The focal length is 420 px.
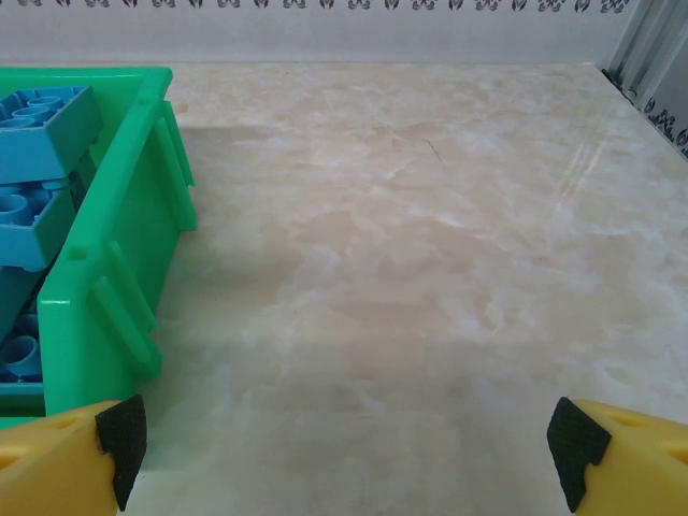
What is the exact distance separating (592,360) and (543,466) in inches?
2.30

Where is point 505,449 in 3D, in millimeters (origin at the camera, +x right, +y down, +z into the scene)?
(63, 73, 164)

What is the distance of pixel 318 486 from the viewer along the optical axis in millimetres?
155

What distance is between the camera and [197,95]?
0.346 metres

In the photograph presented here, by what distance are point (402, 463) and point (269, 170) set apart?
196 millimetres

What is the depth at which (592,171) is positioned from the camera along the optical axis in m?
0.288

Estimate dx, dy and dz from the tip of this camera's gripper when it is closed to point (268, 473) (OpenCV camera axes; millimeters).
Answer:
(-29, 44, 64)

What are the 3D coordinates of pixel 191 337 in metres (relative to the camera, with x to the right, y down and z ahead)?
(-0.070, 0.034, 0.195)

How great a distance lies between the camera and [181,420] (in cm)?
16.9

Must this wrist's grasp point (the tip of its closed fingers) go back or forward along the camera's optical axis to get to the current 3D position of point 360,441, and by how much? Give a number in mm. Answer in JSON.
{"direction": "forward", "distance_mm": 72}

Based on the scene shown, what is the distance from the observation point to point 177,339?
7.65 inches

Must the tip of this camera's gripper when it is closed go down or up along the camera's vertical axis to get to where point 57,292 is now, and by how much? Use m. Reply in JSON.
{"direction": "up", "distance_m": 0.027}

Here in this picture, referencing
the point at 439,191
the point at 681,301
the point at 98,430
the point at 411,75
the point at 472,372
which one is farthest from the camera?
the point at 411,75

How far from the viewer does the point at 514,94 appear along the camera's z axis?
0.358 metres

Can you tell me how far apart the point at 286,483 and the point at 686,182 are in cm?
31.2

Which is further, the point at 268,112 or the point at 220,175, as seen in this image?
the point at 268,112

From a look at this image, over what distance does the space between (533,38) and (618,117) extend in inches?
5.23

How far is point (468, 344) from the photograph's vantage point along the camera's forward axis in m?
0.195

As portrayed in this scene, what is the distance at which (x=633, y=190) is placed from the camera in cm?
27.4

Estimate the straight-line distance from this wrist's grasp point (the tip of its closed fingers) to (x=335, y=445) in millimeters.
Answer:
80

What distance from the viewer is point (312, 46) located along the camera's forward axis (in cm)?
41.2

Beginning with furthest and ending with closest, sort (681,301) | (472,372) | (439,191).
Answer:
(439,191) → (681,301) → (472,372)

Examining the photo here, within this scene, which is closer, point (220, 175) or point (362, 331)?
point (362, 331)

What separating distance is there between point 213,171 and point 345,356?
0.526 ft

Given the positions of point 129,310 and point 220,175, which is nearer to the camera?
point 129,310

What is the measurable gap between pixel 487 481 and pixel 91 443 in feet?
0.450

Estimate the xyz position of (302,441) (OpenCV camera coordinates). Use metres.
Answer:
(-0.016, 0.070, 0.165)
